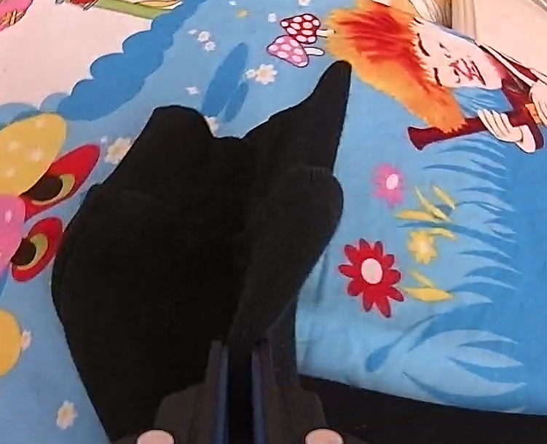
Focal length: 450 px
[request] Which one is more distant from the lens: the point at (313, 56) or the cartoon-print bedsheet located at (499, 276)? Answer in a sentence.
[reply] That's the point at (313, 56).
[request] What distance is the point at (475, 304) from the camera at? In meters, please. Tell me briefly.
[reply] Close to 0.213 m.
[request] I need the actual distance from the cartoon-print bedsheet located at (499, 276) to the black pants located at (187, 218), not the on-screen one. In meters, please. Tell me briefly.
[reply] ~0.168 m
